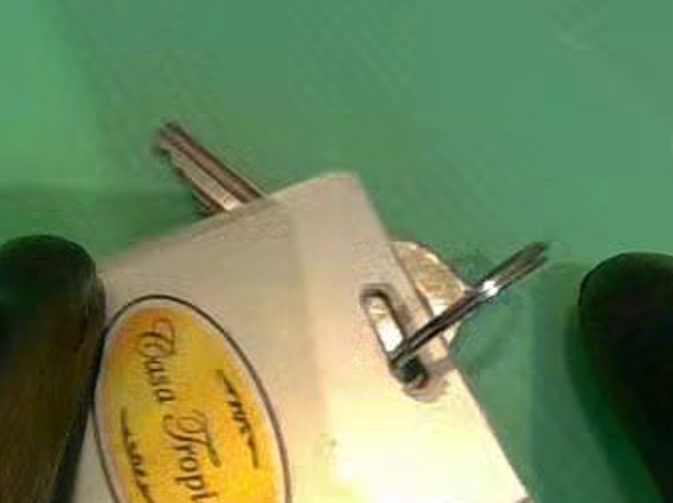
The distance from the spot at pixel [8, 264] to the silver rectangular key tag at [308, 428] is 3.8 cm.
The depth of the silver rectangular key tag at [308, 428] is 9.3 cm.
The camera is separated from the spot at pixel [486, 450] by 9.2 cm.
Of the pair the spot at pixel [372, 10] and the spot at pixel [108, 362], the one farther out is the spot at pixel [372, 10].
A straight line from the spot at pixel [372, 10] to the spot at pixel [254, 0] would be 1.9 cm long.
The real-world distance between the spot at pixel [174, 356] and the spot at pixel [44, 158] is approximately 4.3 cm.
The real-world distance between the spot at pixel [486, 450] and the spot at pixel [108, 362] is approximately 4.5 cm.
